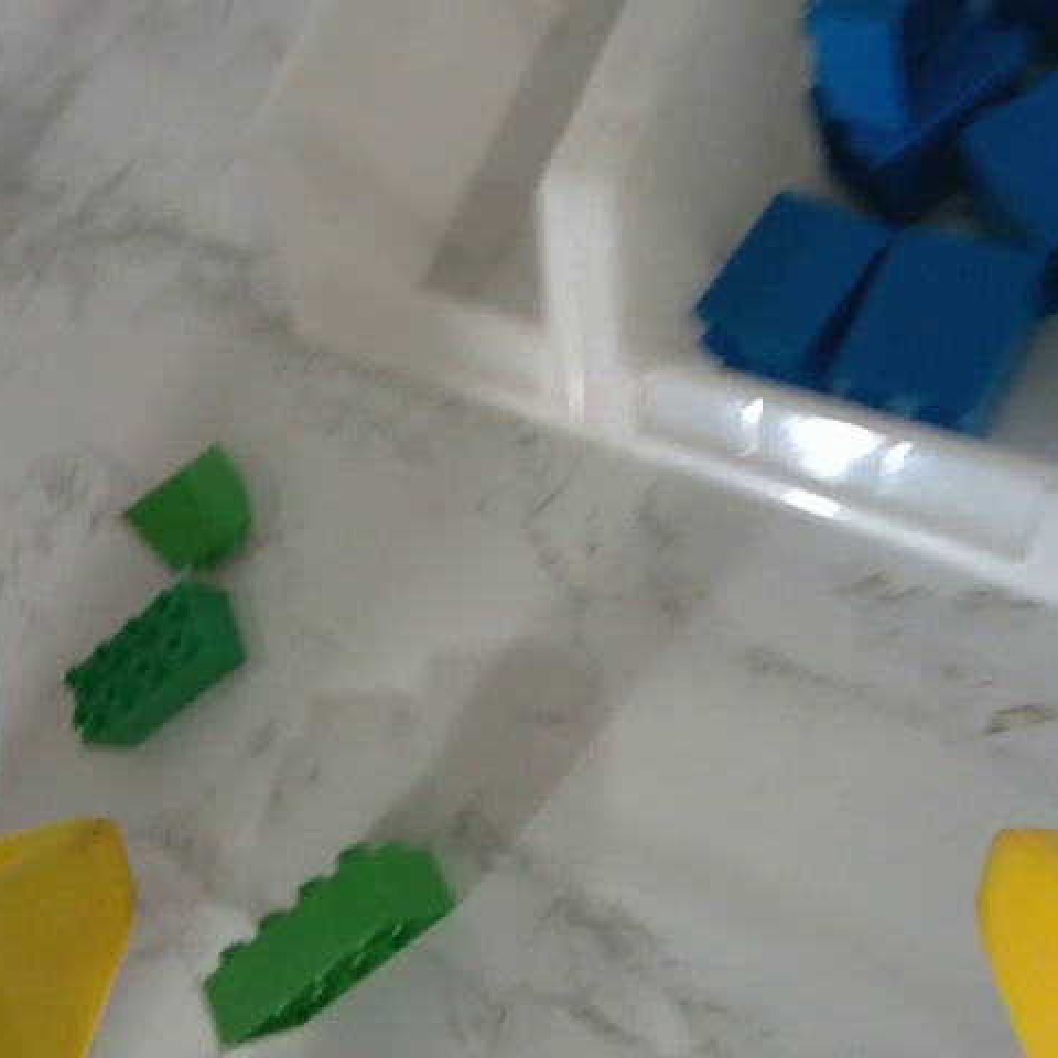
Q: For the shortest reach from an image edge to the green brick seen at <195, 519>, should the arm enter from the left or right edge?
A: Left
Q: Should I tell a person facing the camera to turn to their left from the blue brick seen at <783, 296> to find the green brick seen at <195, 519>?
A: No
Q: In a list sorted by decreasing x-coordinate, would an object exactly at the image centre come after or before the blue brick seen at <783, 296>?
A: After
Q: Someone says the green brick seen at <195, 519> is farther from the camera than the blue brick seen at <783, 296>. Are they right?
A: Yes
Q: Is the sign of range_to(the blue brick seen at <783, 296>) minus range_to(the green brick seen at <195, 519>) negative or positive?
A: Negative
